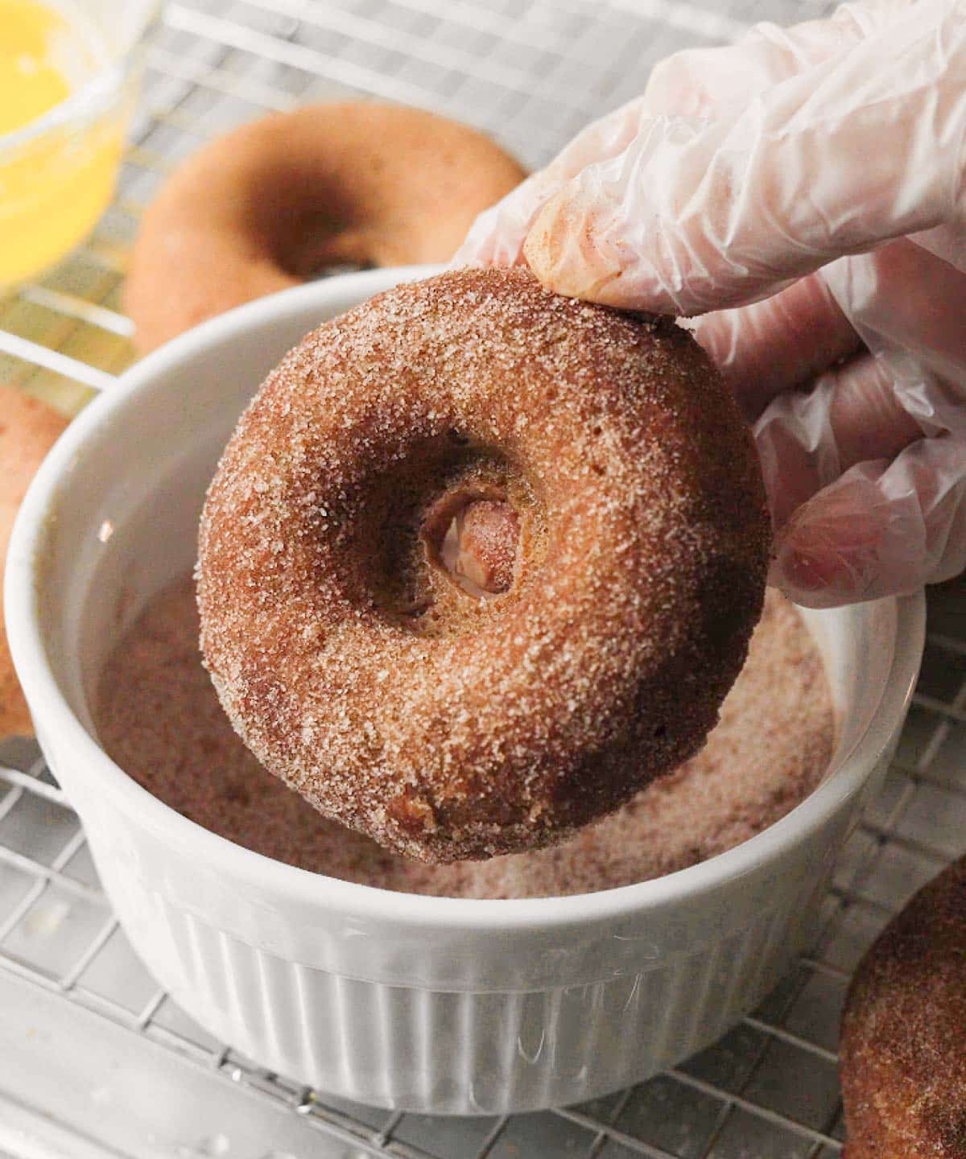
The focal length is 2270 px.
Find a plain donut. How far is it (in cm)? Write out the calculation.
Position in the image: (305, 208)
Edge pixels: (131, 266), (497, 145)
Size in pixels = sqrt((497 - 131)**2 + (266 - 145)**2) = 385 px
True size ~ 7.5 cm
Distance = focal length * true size / size in pixels = 2270 * 7.5 / 385 = 44.2 cm
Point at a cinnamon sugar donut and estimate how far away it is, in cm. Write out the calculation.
Position in the image: (537, 539)
Edge pixels: (305, 794), (662, 321)
Size in pixels = sqrt((662 - 305)**2 + (794 - 321)**2) = 593 px
True size ~ 7.6 cm
Distance = focal length * true size / size in pixels = 2270 * 7.6 / 593 = 29.1 cm
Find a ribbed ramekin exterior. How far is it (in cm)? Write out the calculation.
Position in the image: (381, 945)
Edge pixels: (13, 534), (702, 1042)
Size in pixels = sqrt((702 - 13)**2 + (1042 - 534)**2) = 856 px
True size ~ 12.3 cm
Distance = focal length * true size / size in pixels = 2270 * 12.3 / 856 = 32.6 cm
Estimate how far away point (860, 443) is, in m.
0.35
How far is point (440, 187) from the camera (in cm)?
43.4
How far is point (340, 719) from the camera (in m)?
0.29
